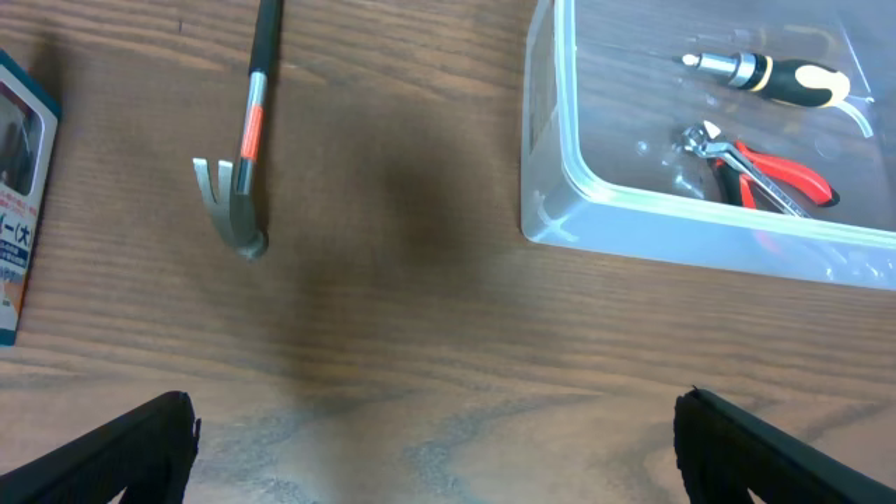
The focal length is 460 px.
If we only count the gripper's forward direction, how far is the box at [30, 111] from the fingertips?
=> 16.6 centimetres.
Quick check: fingertips to the container at [620, 193], along the approach axis, how far?
=> 10.4 centimetres.
Give the distance from the end effector fingertips to the stubby yellow-and-black screwdriver at [801, 83].
=> 37.4 centimetres.
Does the end effector need a leftward or rightward shift to align with the container at [620, 193]?
=> Right.
What is the lateral distance, with direction, from the gripper tips to the box at [30, 111]?
=> 21.4 centimetres to the left.
